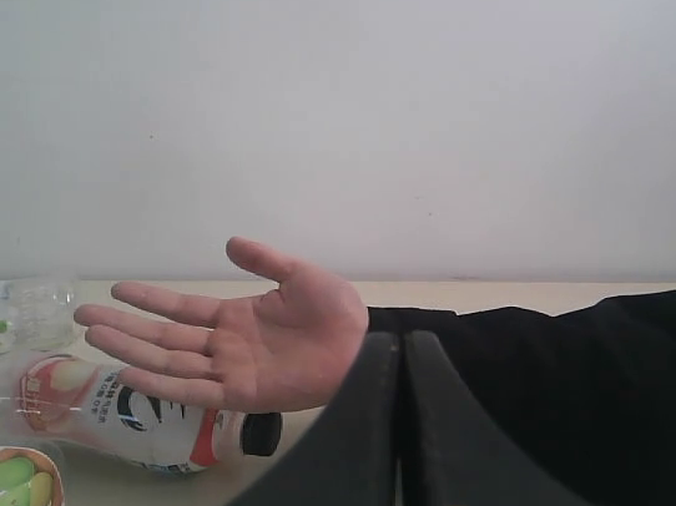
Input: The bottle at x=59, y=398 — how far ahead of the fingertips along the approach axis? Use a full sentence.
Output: Only counting the approach direction, the bottle at x=59, y=398 is forward of the fingertip plane by 247 mm.
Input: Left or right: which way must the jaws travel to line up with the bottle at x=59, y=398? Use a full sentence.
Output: In this image, the bottle at x=59, y=398 sits on the gripper's left.
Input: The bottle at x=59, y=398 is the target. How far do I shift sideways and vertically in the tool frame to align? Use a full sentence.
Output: The gripper should go 225 mm to the left and 193 mm down.
